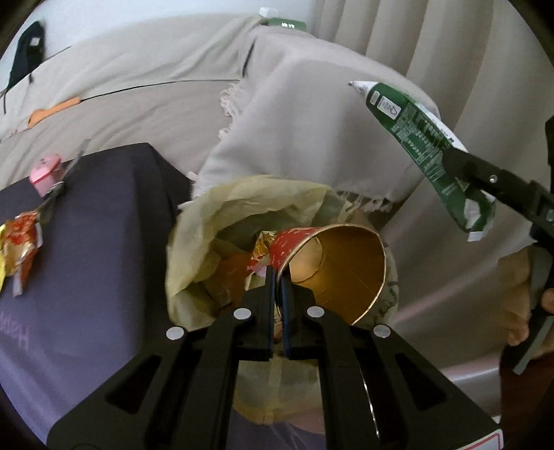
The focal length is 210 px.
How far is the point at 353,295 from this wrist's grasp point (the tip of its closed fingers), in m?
0.056

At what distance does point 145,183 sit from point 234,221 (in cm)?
12.9

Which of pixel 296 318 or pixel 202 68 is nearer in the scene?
pixel 296 318

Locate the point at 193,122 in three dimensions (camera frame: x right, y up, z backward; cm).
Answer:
(-17.1, 20.6, -39.0)

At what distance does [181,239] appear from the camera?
0.535 ft

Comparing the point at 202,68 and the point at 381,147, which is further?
the point at 202,68

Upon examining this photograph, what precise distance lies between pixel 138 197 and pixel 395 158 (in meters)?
0.381

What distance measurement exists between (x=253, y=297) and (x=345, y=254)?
0.286 ft

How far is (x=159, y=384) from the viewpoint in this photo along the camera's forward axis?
0.130ft

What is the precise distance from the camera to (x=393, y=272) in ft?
0.624

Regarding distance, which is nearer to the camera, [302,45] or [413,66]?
[302,45]

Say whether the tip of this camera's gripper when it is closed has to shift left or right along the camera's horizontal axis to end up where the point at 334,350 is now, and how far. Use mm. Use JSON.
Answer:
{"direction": "right", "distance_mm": 19}

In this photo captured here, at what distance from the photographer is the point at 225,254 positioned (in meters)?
0.222

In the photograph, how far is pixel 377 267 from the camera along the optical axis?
0.400ft

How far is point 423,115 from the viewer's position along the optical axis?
0.392 ft

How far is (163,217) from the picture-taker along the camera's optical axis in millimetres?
234

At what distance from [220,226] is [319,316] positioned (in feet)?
0.508

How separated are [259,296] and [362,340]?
4.9 cm

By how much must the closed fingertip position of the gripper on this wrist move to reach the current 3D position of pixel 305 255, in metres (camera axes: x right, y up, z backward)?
(0.026, 0.006, -0.044)

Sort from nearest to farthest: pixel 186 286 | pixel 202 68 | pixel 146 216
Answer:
pixel 186 286 → pixel 146 216 → pixel 202 68

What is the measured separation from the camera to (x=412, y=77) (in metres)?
0.271

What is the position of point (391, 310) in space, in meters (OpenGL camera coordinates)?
(0.109, -0.083, -0.163)

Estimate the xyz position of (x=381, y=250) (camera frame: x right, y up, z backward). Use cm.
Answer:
(6.6, -1.8, -11.9)

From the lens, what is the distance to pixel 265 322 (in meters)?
0.075

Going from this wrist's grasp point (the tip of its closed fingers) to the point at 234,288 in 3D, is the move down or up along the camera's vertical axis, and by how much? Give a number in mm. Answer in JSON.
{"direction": "down", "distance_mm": 34}

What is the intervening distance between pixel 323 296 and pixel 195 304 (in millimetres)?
99

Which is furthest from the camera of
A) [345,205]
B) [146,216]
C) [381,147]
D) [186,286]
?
[381,147]
